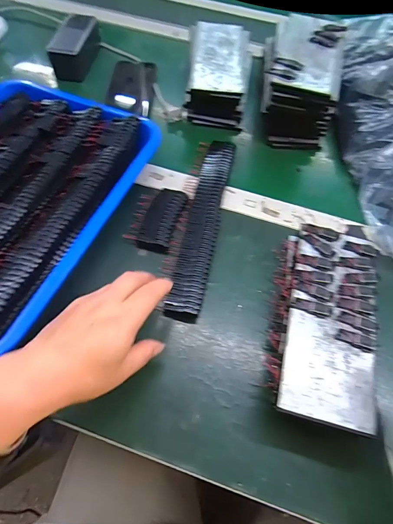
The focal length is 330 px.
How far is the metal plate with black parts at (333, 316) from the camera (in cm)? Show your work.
Edge pixels: (329, 228), (326, 424)
True size ≈ 18.8 cm
Size in pixels = √((329 − 326)² + (424 − 228)²) = 196 px
Depth = focal length × true size ÷ size in pixels = 330 × 18.8 ÷ 196 = 31.7 cm
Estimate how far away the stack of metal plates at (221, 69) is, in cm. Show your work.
Edge pixels: (223, 23), (212, 126)
True size ≈ 17.1 cm
Size in pixels = √((223 − 212)² + (126 − 23)²) = 104 px
Depth = focal length × true size ÷ size in pixels = 330 × 17.1 ÷ 104 = 54.3 cm
